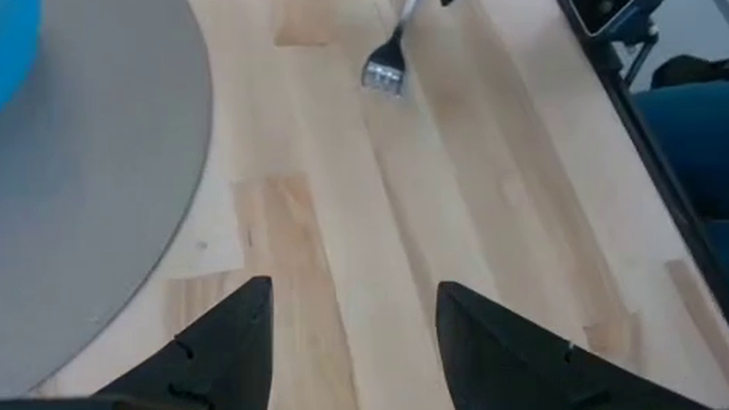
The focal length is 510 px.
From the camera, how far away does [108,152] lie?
0.755ft

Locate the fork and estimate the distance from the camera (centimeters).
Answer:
[387, 68], 29.8 centimeters

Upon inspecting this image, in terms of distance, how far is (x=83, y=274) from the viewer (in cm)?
20.6

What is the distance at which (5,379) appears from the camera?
0.182 meters

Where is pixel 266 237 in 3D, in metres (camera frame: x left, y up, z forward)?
(0.047, -0.015, 0.238)

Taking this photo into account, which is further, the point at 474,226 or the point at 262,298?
the point at 474,226

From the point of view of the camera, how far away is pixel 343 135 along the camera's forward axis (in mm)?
273

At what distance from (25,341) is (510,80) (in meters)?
0.295

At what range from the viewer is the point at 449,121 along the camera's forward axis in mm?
298

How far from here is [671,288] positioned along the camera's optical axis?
29.5cm

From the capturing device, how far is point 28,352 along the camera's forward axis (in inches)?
7.40

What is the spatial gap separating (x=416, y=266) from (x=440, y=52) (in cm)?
14.1

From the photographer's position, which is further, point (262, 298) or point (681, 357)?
point (681, 357)

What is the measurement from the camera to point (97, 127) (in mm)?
234

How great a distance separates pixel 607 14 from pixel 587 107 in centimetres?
7.1

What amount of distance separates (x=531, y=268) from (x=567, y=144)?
8.8cm

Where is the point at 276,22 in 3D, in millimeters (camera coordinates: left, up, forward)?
(52, 106, 292)

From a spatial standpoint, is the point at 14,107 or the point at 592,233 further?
the point at 592,233
